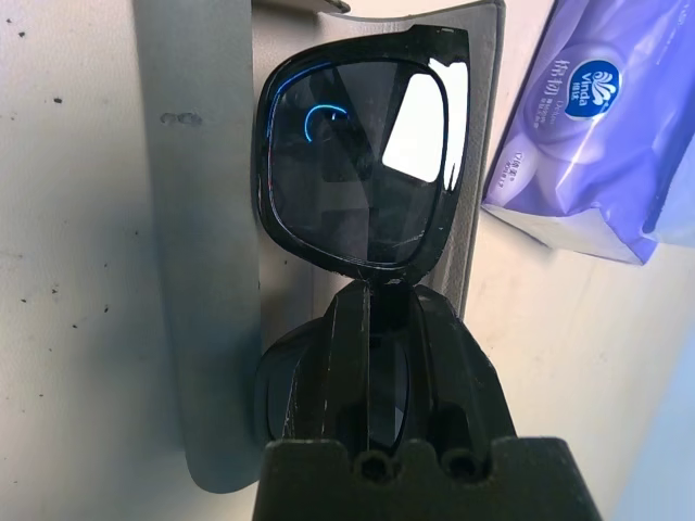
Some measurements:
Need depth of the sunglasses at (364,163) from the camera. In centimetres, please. 11
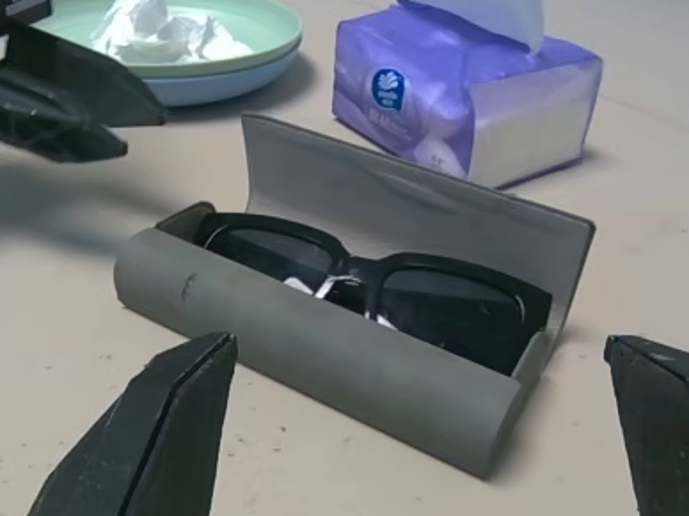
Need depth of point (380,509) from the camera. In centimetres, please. 20
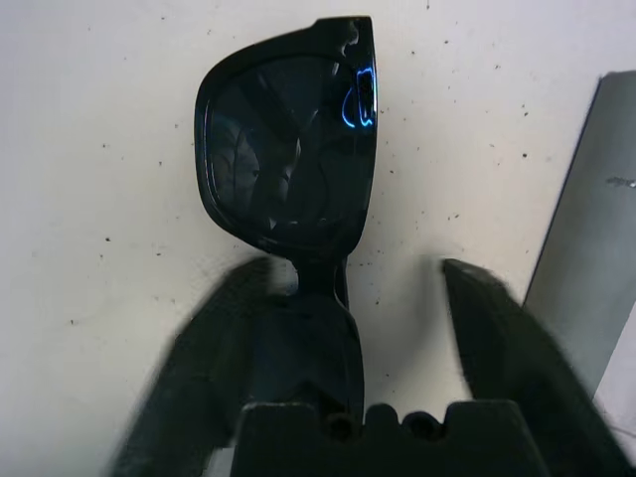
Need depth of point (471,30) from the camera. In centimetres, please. 12
